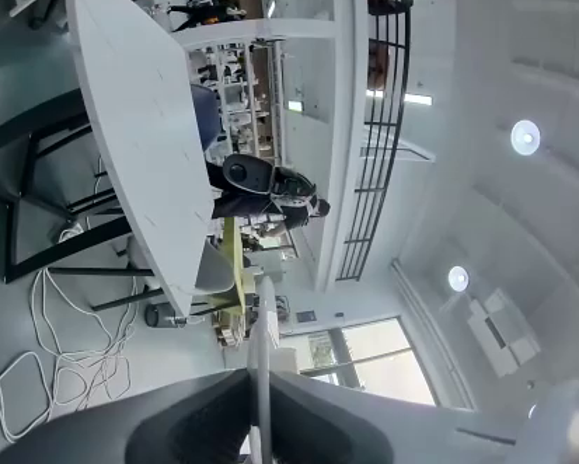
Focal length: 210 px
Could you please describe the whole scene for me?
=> The photo is turned on its side and shows a bright indoor workspace with a white-topped table on dark legs, chairs and a person in dark clothing. Shelves full of items stand in the background, and a railing runs along an upper level under a high pale ceiling with round lights. White cables lie in loops on the grey floor, and a large window lets in daylight.
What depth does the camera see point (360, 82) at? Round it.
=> 2.7 m.
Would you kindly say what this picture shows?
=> It shows a sideways view of a busy, high-ceilinged workspace, with the dark parts of a gripper at the edge of the picture.
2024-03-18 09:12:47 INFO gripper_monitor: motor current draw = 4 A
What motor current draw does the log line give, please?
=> The log line gives a motor current draw of 4 A.
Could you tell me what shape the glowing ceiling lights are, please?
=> The glowing ceiling lights look round.
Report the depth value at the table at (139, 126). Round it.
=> 0.3 m.
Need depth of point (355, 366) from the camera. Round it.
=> 3.8 m.
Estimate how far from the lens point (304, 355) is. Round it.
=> 4.0 m.
